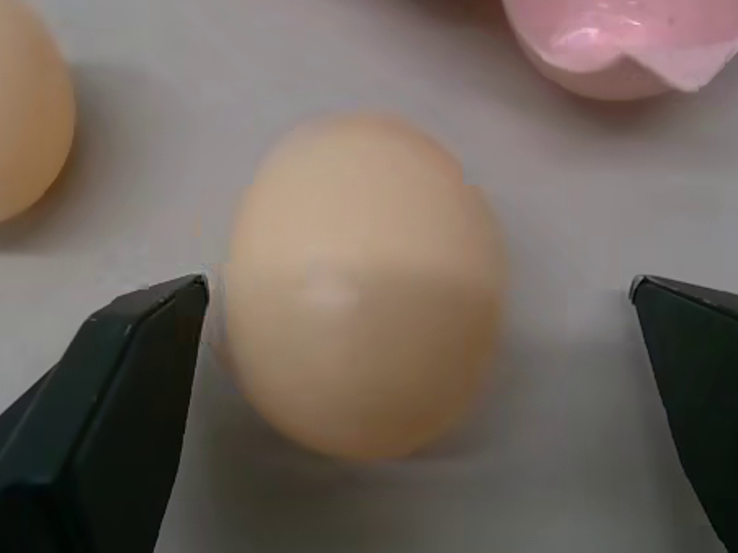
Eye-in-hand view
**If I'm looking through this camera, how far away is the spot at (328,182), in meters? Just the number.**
0.083

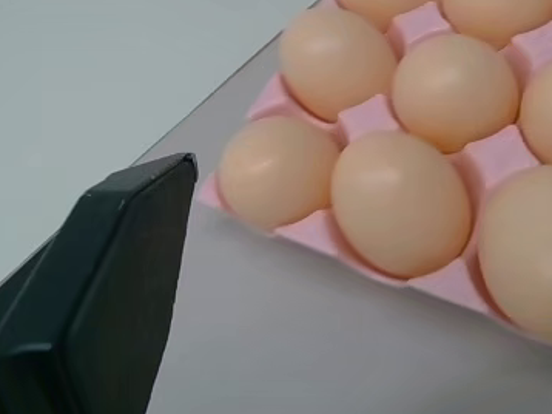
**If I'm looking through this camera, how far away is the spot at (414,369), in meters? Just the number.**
0.181

